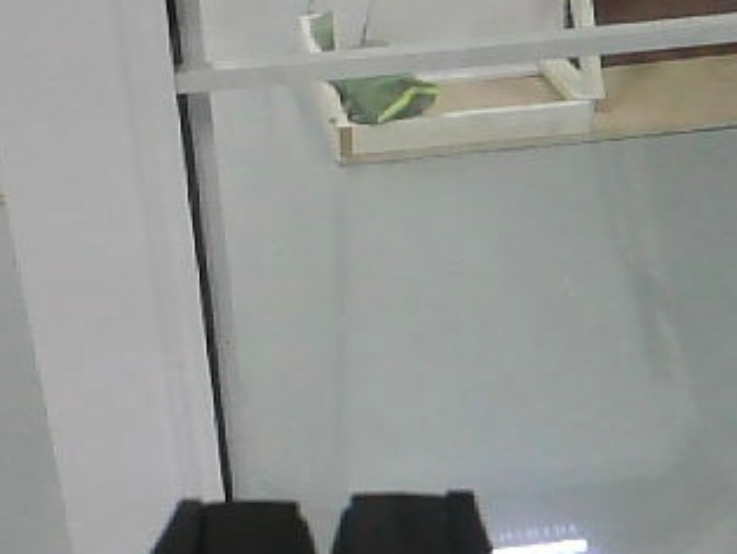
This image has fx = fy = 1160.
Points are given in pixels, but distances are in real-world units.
The spot at (x=329, y=104) and the spot at (x=191, y=365) sit about 13 centimetres from each other.
Measured from the camera, the spot at (x=543, y=71) is 51 centimetres away.
In this image, the depth of the spot at (x=191, y=365) is roughly 53 centimetres.
